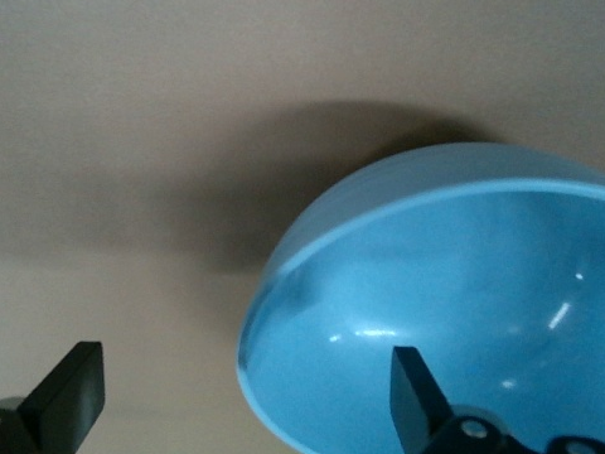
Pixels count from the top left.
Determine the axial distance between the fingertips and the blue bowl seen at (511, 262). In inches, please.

0.7 inches

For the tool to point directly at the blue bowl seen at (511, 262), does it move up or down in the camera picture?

up

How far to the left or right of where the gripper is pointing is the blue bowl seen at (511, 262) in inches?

right: 3.8 inches

